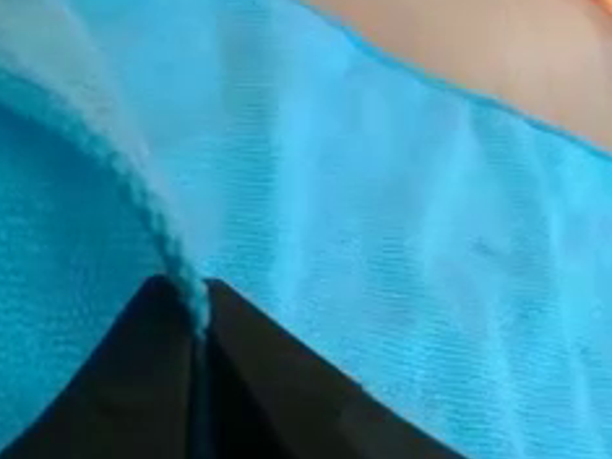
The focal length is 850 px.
1. Which is the far one, the point at (287, 43) or the point at (584, 131)?
A: the point at (584, 131)
B: the point at (287, 43)
A
2. Where along the depth axis is the point at (589, 410), counting from the camera?
A: 28.7cm
B: 15.7cm
C: 8.6cm
A
3. camera to the point at (371, 176) distance pls
A: 47.1cm
B: 84.2cm
C: 26.4cm
C
4. What's the z-distance of the point at (110, 134) from the camera?
A: 5.0cm
B: 7.6cm
C: 11.6cm
D: 3.3cm
C
